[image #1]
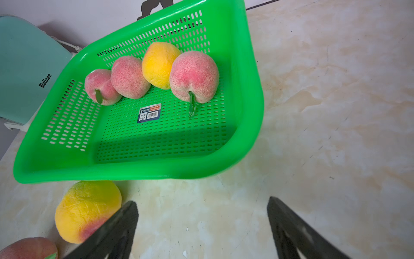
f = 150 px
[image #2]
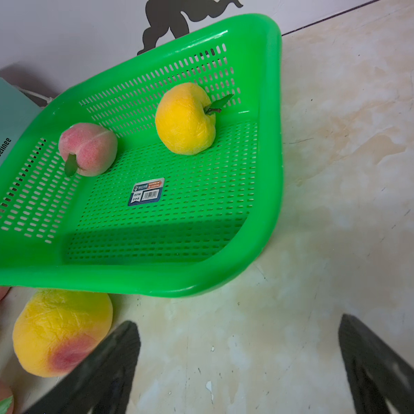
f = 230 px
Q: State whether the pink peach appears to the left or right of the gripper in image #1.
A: Left.
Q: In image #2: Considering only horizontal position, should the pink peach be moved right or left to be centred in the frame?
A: Right.
